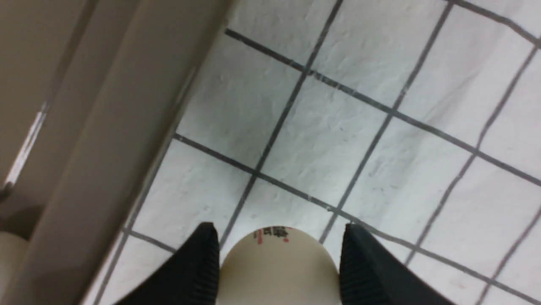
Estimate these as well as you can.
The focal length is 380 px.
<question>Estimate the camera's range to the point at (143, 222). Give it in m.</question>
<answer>Somewhere near 0.162 m.</answer>
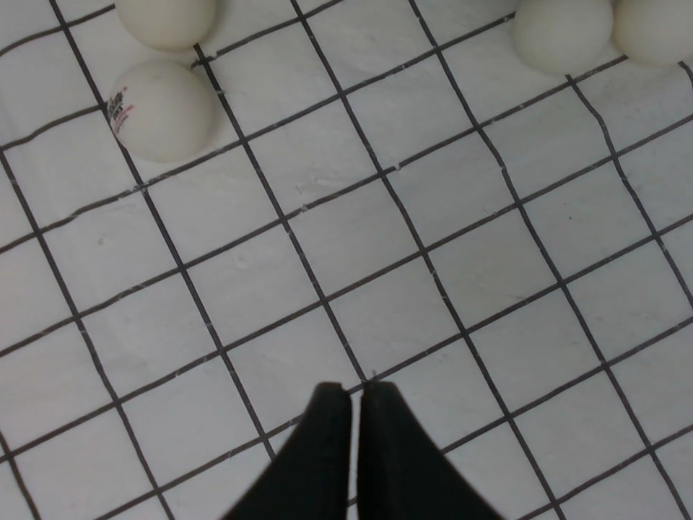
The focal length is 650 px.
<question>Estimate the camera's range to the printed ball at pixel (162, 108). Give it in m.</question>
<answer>Somewhere near 0.247 m.</answer>
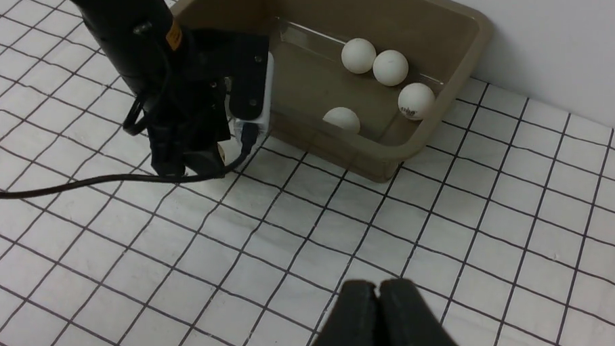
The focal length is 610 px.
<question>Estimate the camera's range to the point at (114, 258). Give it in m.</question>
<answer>Somewhere near 0.585 m.</answer>
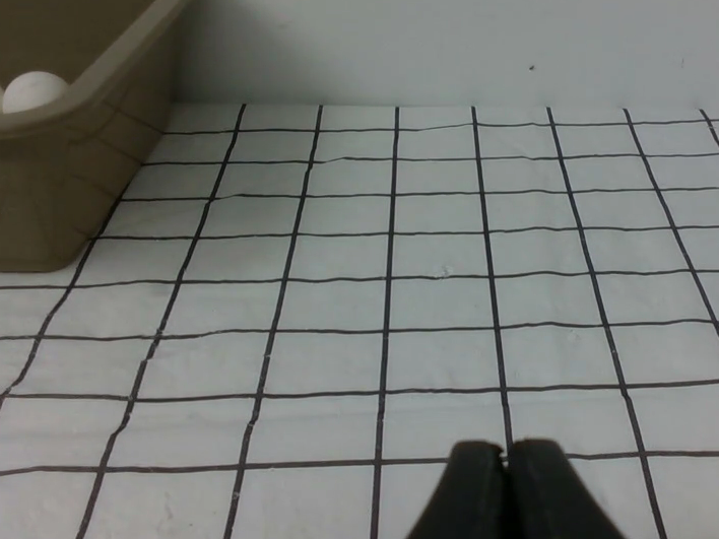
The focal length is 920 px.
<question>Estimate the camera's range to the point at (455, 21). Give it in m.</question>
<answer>Somewhere near 0.561 m.</answer>
